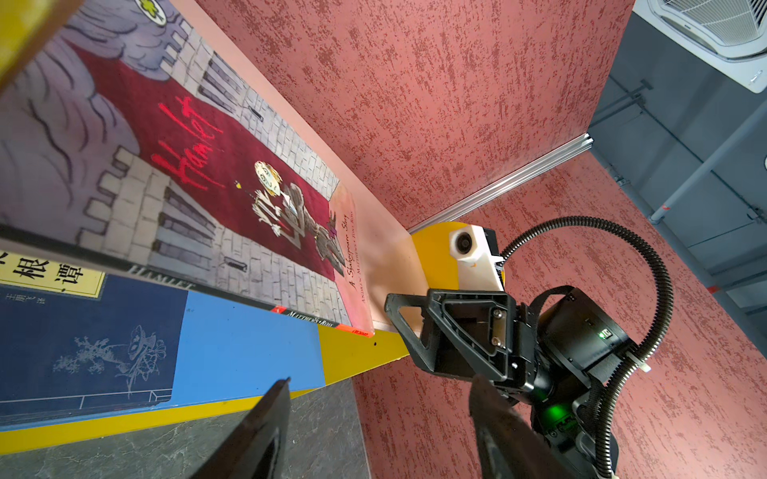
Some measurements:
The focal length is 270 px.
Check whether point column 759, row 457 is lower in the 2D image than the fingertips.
yes

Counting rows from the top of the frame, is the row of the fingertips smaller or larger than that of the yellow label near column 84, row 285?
larger

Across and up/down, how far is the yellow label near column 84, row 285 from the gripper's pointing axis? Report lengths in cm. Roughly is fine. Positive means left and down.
(27, 6)

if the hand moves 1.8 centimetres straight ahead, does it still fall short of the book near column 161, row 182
yes

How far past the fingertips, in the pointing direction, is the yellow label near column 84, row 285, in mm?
145

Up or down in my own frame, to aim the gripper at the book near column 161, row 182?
up

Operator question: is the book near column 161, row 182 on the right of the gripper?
no

